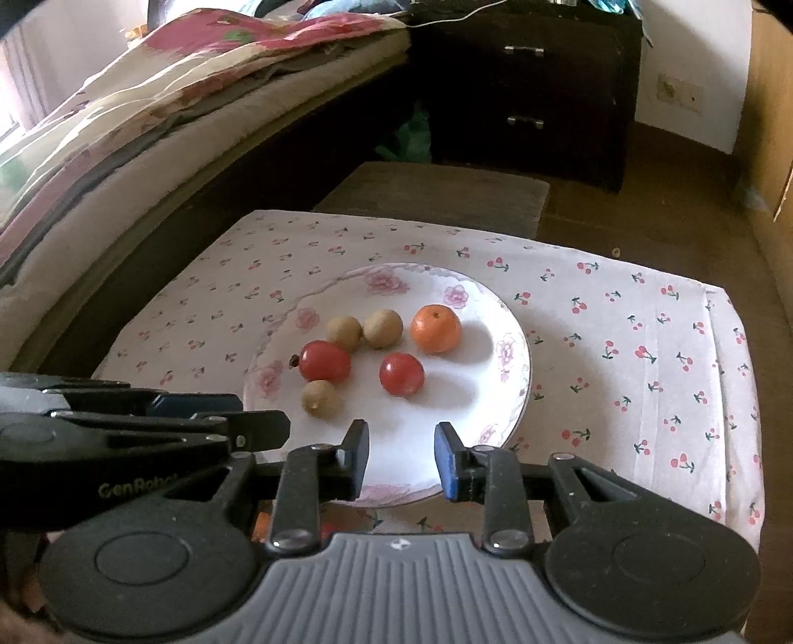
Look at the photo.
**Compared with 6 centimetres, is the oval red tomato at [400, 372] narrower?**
yes

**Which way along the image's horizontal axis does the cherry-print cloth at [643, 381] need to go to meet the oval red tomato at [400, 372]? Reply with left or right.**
left

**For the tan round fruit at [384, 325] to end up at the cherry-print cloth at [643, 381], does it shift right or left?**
right

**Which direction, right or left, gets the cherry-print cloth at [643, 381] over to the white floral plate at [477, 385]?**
left

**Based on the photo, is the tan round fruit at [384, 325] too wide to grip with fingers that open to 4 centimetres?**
no

